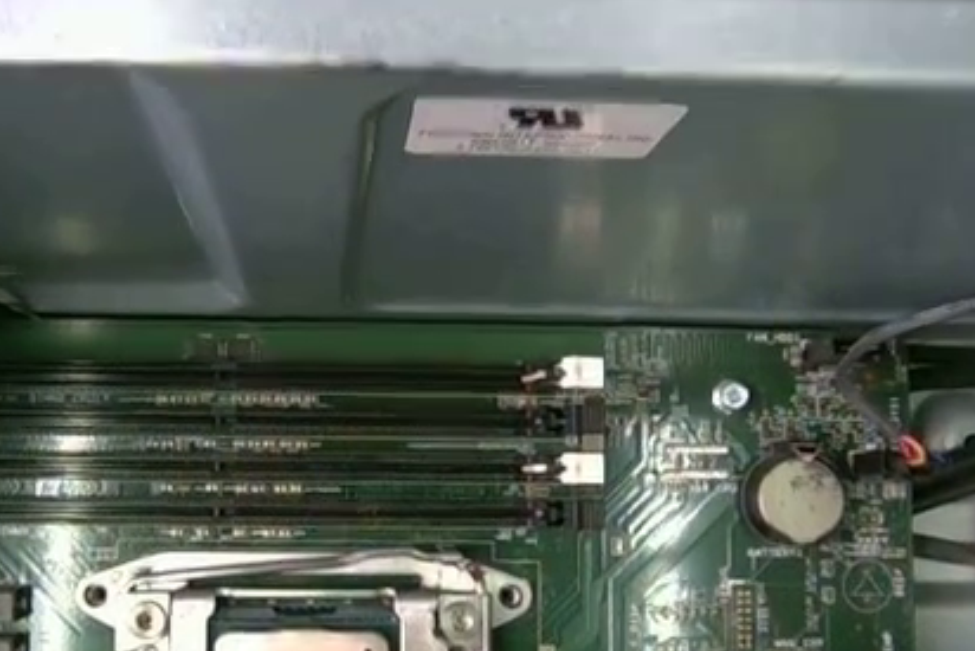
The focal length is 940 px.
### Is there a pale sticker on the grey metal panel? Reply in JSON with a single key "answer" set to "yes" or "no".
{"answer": "yes"}

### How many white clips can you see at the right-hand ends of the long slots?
There are two white clips.

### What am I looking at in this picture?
It shows the inside of a computer, with a green circuit board holding memory slots, a processor socket and a round silver battery below a grey metal wall.

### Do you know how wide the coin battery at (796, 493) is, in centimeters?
The real-world width of the coin battery at (796, 493) is close to 2.3 centimeters.

